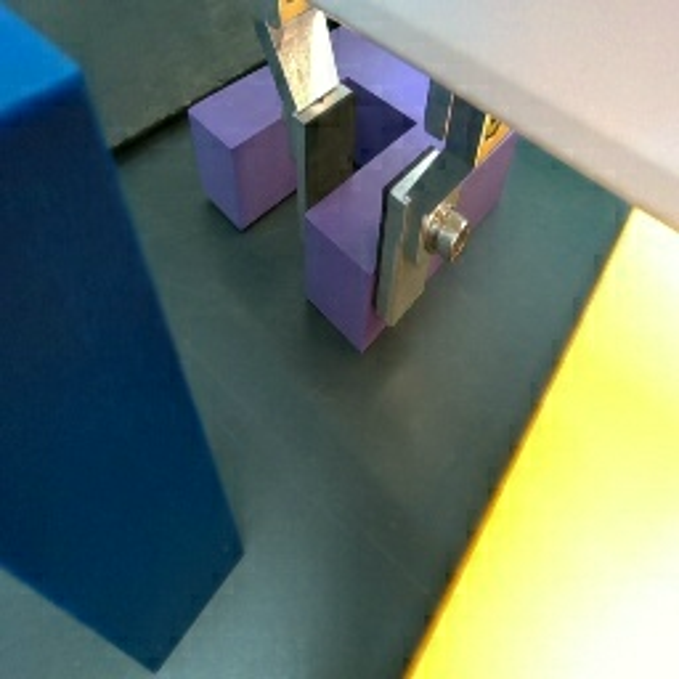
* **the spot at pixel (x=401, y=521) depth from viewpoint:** 121 millimeters
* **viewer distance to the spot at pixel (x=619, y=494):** 85 millimeters
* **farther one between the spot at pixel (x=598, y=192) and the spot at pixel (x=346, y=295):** the spot at pixel (x=598, y=192)
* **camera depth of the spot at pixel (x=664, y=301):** 114 millimeters
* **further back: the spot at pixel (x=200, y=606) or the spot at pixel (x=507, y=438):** the spot at pixel (x=507, y=438)
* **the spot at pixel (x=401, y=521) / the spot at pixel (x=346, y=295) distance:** 63 millimeters
